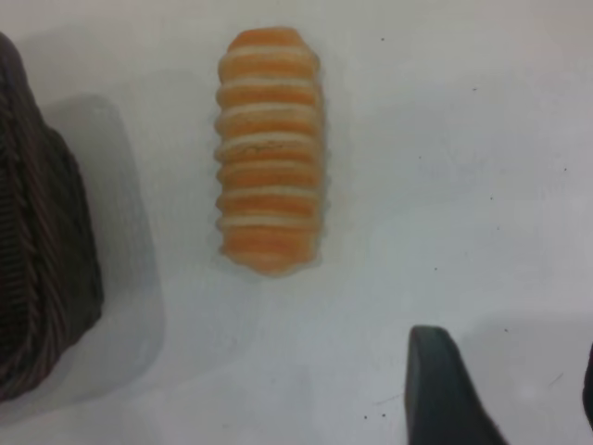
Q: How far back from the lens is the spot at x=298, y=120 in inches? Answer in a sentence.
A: The camera is separated from the spot at x=298, y=120 by 12 in.
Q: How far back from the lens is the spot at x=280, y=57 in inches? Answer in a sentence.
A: The camera is separated from the spot at x=280, y=57 by 13 in.
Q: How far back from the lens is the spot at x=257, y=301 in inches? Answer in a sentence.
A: The camera is separated from the spot at x=257, y=301 by 13 in.
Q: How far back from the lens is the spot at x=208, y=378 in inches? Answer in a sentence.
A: The camera is separated from the spot at x=208, y=378 by 13 in.
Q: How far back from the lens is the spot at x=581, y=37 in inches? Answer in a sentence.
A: The camera is separated from the spot at x=581, y=37 by 13 in.
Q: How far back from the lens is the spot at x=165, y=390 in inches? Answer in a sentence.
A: The camera is separated from the spot at x=165, y=390 by 13 in.
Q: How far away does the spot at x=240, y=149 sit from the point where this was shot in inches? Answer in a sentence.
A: The range from the camera to the spot at x=240, y=149 is 12 in.
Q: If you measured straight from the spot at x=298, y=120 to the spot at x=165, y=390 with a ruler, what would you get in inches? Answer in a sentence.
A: Measured point to point, the spot at x=298, y=120 and the spot at x=165, y=390 are 7 in apart.
